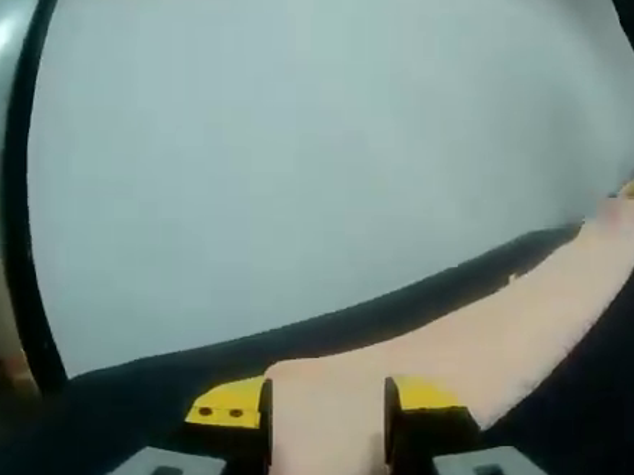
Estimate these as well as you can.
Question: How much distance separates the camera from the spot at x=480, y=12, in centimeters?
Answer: 76.0 cm

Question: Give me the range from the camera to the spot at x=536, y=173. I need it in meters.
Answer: 0.758 m

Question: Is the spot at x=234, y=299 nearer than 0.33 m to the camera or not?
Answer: no

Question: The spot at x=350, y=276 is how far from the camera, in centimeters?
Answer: 59.0 cm

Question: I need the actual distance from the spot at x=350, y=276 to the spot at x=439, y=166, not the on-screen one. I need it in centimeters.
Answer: 33.4 cm

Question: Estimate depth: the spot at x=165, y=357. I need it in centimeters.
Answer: 46.9 cm

